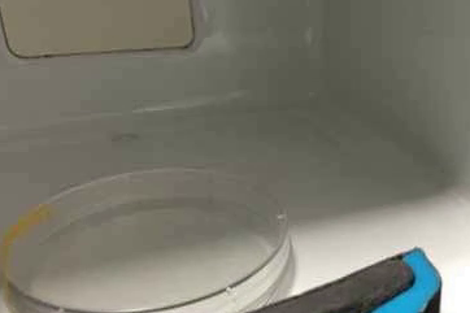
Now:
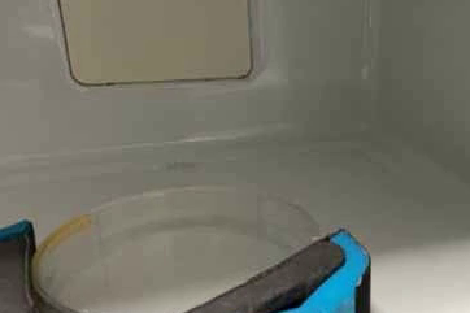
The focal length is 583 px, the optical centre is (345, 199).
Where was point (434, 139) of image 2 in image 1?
[374, 107]
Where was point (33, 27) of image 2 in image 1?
out of view
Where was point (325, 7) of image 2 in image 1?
out of view
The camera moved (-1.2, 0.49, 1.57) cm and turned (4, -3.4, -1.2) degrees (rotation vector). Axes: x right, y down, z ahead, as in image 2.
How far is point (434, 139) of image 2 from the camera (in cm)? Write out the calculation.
Match in image 1: (374, 107)
Lens distortion: small
Without the rotation = (374, 107) rotated by (-4, 3.4, 1.2) degrees = (410, 149)
Parallax in x = 410 - 434 = -24 px
Pixels from centre = 410 - 345 = 65 px
Depth = (focal length × move right - pixels from centre × move ahead) / parallax = (583 × (-1.2) - 65 × 1.57) / (-24) = (-699.6 - 102.05) / (-24) = -801.65 / (-24) = 33.4 cm
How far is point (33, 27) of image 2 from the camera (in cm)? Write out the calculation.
Match in image 1: out of view, so can't triangulate
Depth ≈ 30.4 cm
